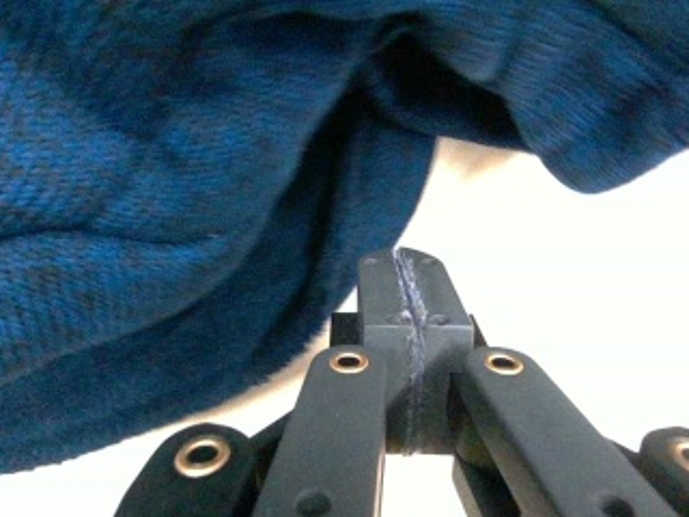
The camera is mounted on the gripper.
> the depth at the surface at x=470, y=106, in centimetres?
13.9 centimetres
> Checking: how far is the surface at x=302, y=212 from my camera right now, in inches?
5.8 inches
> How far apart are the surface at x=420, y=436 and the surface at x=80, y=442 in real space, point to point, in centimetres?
10.3 centimetres
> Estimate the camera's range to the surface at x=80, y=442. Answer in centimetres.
13.3 centimetres
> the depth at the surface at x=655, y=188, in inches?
6.4 inches
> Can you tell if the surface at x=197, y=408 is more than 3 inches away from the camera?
Yes
